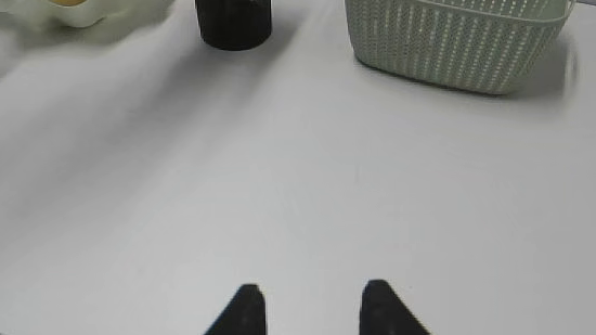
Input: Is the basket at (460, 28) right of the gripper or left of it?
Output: I'm going with right.
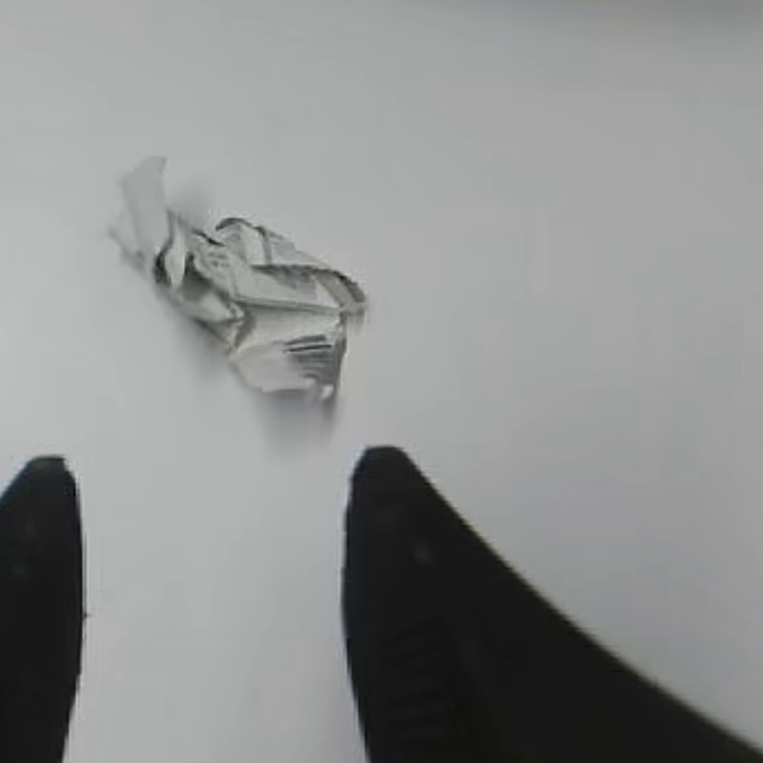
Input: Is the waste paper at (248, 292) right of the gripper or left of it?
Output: I'm going with right.
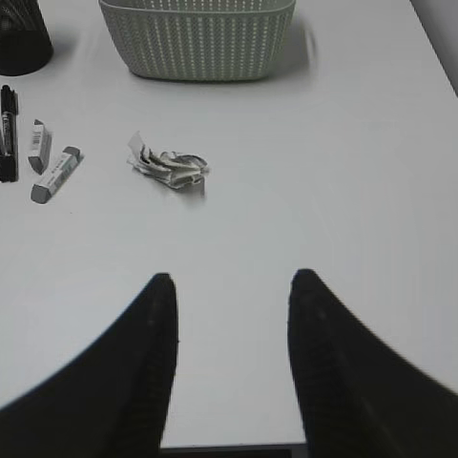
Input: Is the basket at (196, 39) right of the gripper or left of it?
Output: I'm going with left.
